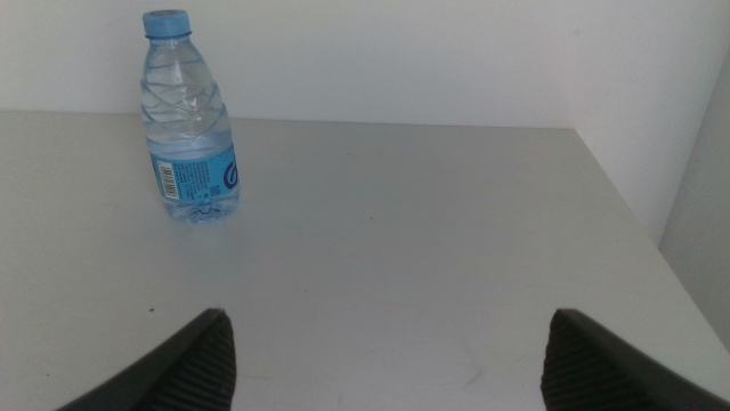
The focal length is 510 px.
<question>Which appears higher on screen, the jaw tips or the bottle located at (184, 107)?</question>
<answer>the bottle located at (184, 107)</answer>
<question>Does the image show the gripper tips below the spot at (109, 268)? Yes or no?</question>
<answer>yes</answer>
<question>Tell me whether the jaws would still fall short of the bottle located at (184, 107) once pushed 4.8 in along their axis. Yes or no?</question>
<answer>yes</answer>
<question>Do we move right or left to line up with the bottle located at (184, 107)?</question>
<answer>left</answer>
